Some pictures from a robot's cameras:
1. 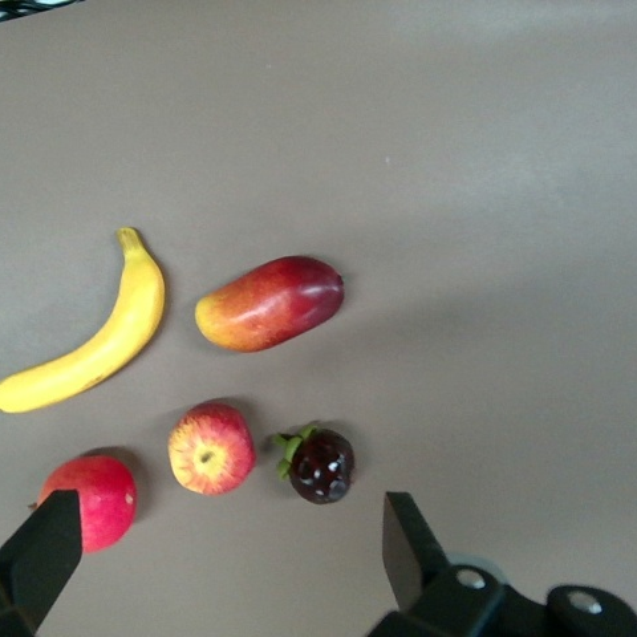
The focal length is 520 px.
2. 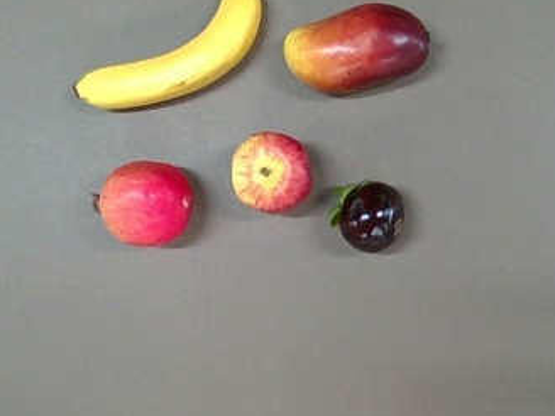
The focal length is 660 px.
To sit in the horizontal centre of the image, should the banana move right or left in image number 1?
Right
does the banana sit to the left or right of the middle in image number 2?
Left
